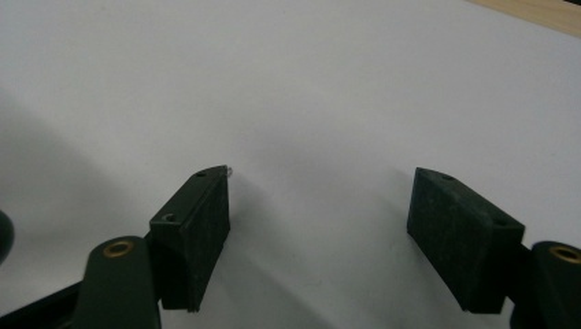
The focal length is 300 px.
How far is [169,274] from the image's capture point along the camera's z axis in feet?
0.201

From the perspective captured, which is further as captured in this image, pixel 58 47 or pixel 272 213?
pixel 58 47

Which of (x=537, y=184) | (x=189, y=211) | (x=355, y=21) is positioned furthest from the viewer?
(x=355, y=21)

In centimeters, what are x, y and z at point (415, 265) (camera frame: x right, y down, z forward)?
(4.2, 3.4, 9.9)

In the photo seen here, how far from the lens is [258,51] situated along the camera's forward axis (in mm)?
154

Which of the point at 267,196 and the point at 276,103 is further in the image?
the point at 276,103

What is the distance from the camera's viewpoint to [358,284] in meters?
0.096

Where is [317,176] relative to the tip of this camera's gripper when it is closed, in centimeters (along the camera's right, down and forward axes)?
(0.2, -0.2, 0.4)

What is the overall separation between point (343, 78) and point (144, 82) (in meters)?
0.095

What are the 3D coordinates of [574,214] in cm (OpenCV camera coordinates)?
(10.5, 1.8, 10.9)

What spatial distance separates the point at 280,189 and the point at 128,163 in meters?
0.062

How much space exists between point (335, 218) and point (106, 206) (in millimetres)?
84

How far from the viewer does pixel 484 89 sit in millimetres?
142

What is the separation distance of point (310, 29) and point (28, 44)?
14.8cm

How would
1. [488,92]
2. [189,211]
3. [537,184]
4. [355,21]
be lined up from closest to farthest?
[189,211] → [537,184] → [488,92] → [355,21]

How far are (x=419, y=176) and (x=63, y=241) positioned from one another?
4.67 inches

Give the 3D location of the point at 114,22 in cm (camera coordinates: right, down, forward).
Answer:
(-9.8, -7.9, 16.5)

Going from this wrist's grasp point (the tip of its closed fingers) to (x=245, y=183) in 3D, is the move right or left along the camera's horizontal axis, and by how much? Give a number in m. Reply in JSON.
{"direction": "left", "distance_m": 0.026}

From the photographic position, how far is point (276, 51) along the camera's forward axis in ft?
0.505

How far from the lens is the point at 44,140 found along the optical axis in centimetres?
12.3

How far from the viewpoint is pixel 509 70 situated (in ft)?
0.489

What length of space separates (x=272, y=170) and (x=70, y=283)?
0.076 m

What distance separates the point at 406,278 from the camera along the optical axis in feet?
0.317

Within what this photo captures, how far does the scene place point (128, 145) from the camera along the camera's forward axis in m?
0.122

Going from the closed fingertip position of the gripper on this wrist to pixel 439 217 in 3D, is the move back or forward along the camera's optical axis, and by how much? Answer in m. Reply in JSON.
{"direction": "back", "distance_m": 0.036}

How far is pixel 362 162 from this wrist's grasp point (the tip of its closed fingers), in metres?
0.023

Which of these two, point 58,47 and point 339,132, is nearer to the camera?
point 339,132
